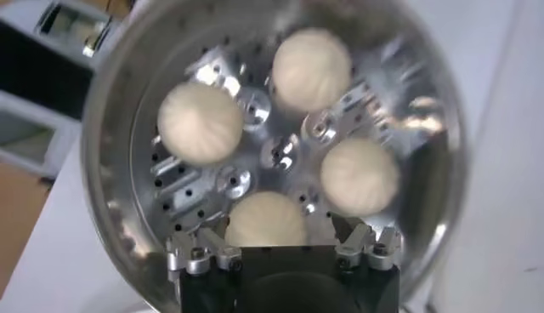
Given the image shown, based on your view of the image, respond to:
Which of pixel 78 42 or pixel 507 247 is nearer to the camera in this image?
pixel 507 247

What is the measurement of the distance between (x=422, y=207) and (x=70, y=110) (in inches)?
39.22

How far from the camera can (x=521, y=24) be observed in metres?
0.51

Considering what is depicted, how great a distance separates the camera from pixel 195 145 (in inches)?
8.96

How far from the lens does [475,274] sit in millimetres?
454

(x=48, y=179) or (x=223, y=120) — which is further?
(x=48, y=179)

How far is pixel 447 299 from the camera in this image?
1.460ft

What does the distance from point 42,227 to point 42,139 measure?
0.79 meters

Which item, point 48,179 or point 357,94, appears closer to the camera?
point 357,94

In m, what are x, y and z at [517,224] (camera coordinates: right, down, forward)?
(0.405, 0.107, 0.467)

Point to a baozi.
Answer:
[265, 221]

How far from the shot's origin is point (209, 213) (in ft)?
0.87

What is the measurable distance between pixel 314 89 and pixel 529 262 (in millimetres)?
501

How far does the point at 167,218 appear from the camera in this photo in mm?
255

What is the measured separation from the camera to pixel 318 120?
28.0 cm

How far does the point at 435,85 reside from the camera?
9.47 inches

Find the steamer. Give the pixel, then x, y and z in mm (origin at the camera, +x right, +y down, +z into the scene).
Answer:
(110,128), at (-122, -23, 207)

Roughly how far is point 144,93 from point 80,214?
259 millimetres

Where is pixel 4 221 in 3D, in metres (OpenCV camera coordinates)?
(-1.017, 0.232, 1.054)
